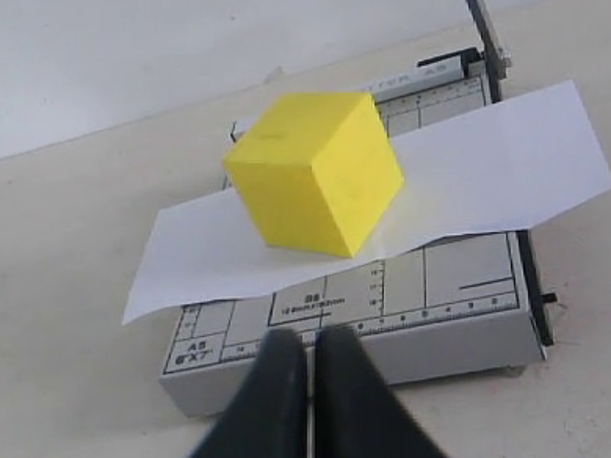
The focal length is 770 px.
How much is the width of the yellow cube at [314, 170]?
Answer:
Approximately 0.081 m.
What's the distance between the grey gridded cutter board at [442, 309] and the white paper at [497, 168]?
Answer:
Approximately 0.096 m.
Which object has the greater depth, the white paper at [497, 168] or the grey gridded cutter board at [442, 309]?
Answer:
The white paper.
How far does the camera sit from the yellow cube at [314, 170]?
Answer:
Approximately 0.356 m.
